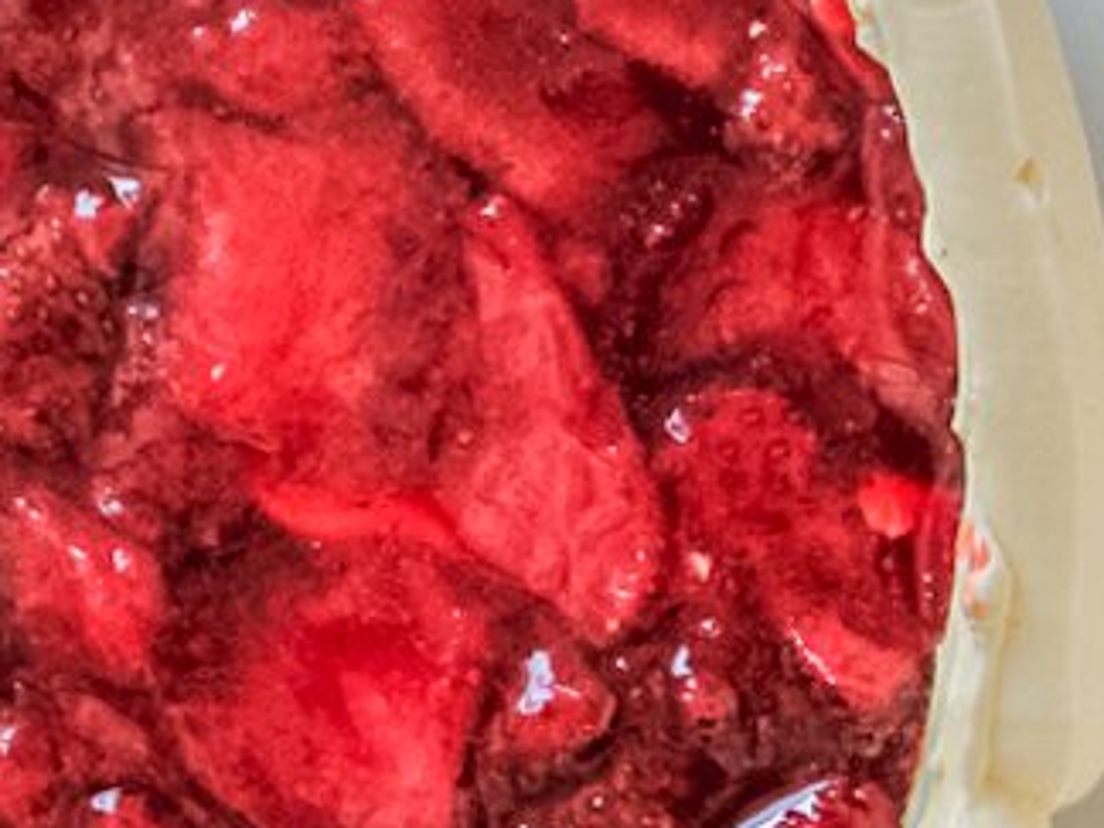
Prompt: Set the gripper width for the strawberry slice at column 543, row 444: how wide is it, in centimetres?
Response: ~1.4 centimetres.

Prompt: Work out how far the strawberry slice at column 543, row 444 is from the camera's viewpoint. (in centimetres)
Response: ~36.8 centimetres.

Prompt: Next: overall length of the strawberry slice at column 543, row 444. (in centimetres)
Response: ~3.2 centimetres.

